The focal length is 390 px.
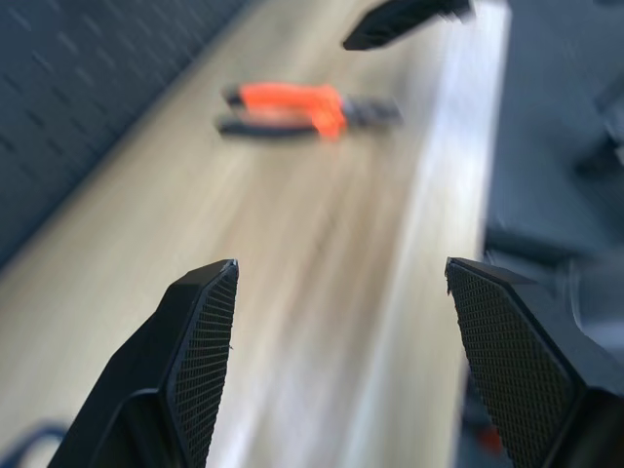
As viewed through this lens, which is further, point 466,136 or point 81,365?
point 466,136

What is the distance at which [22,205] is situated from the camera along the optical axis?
249 millimetres

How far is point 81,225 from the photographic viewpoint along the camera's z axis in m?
0.265

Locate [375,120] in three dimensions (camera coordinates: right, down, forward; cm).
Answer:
(5.4, -9.9, 32.6)

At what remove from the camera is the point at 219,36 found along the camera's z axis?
0.410 metres

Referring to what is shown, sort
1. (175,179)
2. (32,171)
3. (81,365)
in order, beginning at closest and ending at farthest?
(81,365)
(32,171)
(175,179)

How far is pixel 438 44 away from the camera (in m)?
0.415

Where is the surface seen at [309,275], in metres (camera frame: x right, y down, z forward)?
(-0.002, 0.025, 0.249)

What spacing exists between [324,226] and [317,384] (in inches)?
4.20

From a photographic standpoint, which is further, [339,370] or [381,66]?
[381,66]

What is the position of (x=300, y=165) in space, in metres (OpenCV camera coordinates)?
(-0.009, -0.056, 0.303)

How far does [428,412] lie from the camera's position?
206mm

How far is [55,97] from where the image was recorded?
0.813 ft

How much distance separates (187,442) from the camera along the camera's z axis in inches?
2.56

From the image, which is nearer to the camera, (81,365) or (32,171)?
(81,365)

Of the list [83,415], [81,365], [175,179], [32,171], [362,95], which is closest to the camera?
[83,415]

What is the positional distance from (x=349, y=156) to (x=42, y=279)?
0.760ft

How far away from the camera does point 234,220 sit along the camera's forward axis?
0.272 metres

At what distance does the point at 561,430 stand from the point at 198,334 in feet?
0.207

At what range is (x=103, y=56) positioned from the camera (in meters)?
0.274

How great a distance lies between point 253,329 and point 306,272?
0.050 metres

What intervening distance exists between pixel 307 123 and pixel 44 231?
211 mm

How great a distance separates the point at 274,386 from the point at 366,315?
2.68 inches
